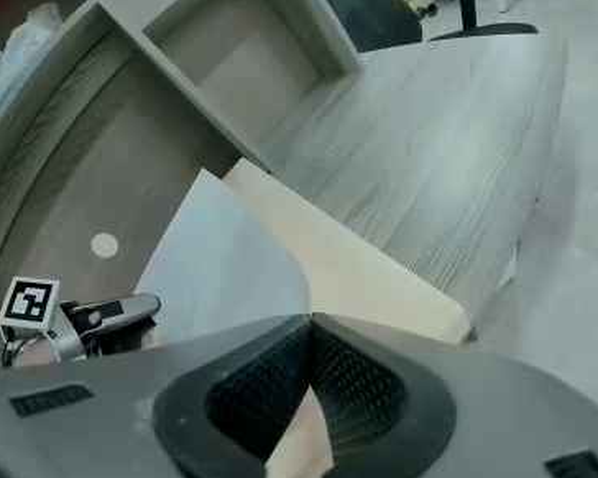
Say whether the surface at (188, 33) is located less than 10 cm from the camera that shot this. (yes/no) No.
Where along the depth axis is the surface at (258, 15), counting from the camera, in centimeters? About 34.9 cm.
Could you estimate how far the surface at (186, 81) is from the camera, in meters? About 0.257 m.
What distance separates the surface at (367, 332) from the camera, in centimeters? About 9.5 cm.
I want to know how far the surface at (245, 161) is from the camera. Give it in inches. About 12.5 in.
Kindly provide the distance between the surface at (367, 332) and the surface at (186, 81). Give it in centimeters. About 32.9 cm.
